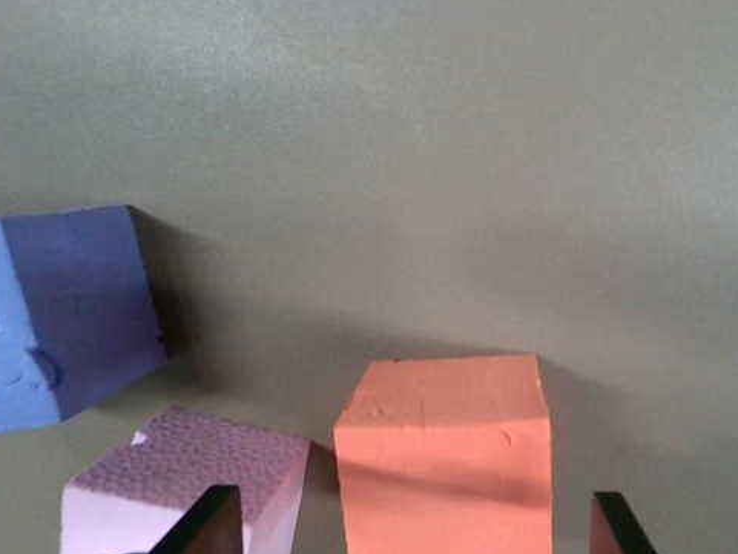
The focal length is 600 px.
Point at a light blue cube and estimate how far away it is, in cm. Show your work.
Pixel: (59, 324)
Edge pixels: (44, 215), (65, 417)
Size in pixels = sqrt((65 - 44)^2 + (417 - 215)^2) = 203 px
True size: about 6.1 cm
Distance = focal length * true size / size in pixels = 600 * 6.1 / 203 = 18.0 cm
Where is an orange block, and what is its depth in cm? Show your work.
Pixel: (444, 439)
Edge pixels: (340, 482), (549, 477)
Size in pixels = sqrt((549 - 340)^2 + (482 - 477)^2) = 209 px
True size: about 6.0 cm
Distance = focal length * true size / size in pixels = 600 * 6.0 / 209 = 17.2 cm
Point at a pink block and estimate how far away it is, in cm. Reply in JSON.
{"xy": [120, 505], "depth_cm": 18.0}
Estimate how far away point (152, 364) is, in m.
0.222
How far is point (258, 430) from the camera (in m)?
0.234
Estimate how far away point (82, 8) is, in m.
0.206
